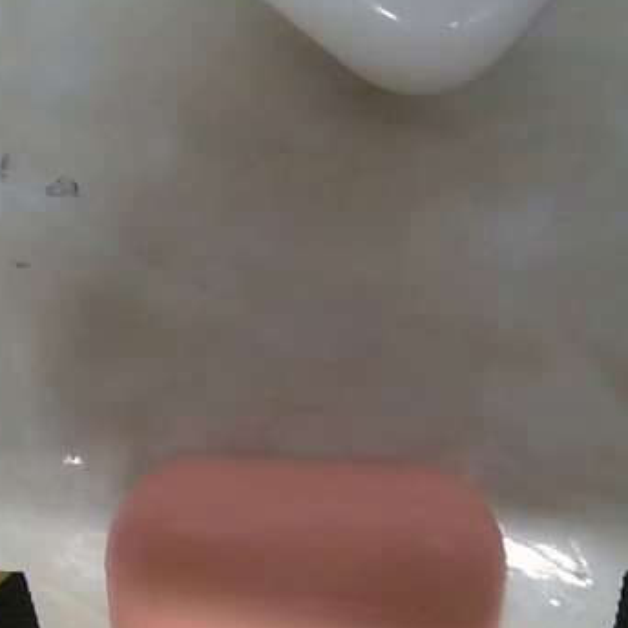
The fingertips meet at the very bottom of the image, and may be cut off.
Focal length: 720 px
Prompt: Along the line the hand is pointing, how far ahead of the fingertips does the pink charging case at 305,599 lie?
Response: ~0.6 cm

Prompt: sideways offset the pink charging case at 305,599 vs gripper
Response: 0.3 cm left

